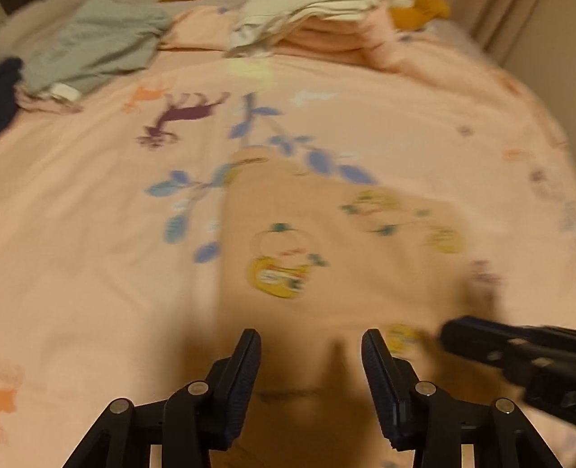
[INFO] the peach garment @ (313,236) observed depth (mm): 175
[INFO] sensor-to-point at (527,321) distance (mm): 194
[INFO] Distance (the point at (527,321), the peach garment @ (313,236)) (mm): 245
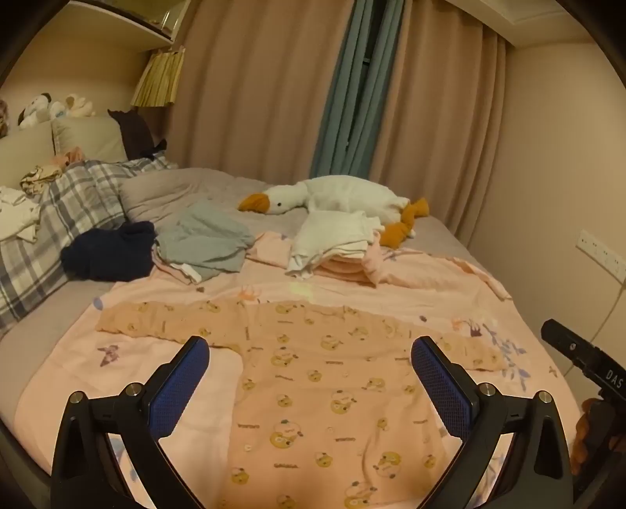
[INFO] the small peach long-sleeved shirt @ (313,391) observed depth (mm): 369
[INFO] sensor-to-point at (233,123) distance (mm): 1233
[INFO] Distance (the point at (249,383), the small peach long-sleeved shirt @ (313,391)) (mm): 109
